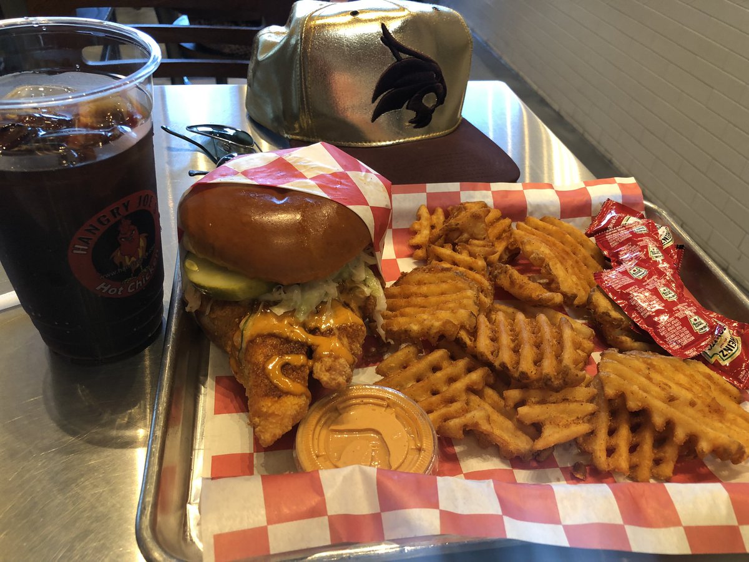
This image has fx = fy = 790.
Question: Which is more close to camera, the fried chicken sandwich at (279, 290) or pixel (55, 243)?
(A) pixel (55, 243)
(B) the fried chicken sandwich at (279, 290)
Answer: A

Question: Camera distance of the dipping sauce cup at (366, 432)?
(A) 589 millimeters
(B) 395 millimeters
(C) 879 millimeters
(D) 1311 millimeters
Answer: B

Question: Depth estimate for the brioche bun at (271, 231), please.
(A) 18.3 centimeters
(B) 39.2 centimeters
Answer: B

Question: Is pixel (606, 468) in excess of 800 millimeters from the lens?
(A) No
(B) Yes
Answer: A

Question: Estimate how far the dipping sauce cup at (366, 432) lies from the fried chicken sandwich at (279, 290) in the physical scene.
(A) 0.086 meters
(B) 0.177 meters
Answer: A

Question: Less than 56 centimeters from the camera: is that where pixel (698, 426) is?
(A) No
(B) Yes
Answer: B

